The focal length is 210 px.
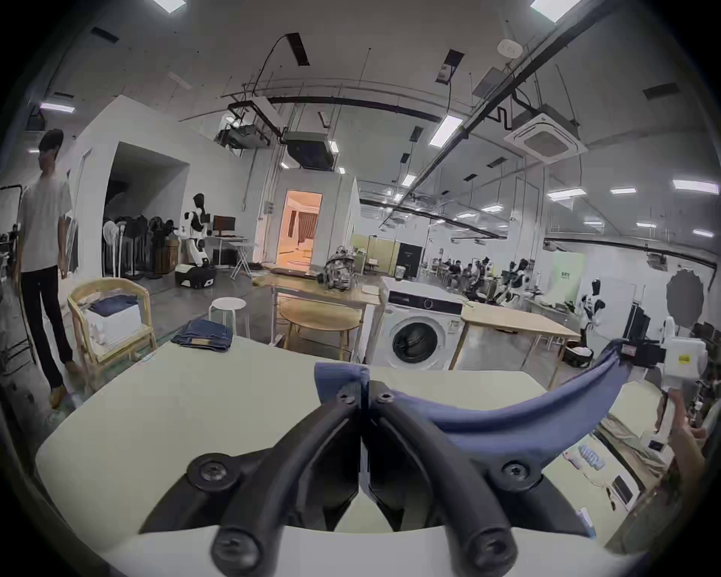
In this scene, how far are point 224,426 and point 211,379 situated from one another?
9.12 inches

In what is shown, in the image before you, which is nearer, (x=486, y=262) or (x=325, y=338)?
(x=325, y=338)

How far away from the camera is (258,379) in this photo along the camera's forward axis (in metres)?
0.71

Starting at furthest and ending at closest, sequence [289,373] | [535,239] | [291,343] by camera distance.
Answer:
1. [535,239]
2. [291,343]
3. [289,373]

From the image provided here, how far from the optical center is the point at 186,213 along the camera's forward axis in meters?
2.50

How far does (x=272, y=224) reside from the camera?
19.592ft

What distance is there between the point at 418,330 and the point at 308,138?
4.97 m

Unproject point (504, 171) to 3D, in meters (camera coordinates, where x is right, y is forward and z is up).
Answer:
(5.178, 5.831, 4.273)

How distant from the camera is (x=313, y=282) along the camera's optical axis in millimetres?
1725

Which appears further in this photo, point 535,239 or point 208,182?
point 535,239

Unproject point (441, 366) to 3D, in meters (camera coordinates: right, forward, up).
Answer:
(0.645, 1.576, -0.619)

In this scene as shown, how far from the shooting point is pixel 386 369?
995mm

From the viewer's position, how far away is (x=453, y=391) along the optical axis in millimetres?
858

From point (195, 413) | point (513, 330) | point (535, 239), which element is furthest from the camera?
point (535, 239)

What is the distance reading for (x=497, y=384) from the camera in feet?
3.04

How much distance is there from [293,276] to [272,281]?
0.25 metres

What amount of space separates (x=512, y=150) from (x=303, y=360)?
7.76m

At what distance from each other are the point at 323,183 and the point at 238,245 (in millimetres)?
3015

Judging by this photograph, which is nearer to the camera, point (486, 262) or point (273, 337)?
point (273, 337)

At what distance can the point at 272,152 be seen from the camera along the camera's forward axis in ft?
16.06

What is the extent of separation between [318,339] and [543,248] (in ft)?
23.43

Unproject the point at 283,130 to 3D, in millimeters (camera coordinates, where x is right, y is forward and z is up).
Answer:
(-2072, 4450, 4257)

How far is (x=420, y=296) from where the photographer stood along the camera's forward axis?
1.46m
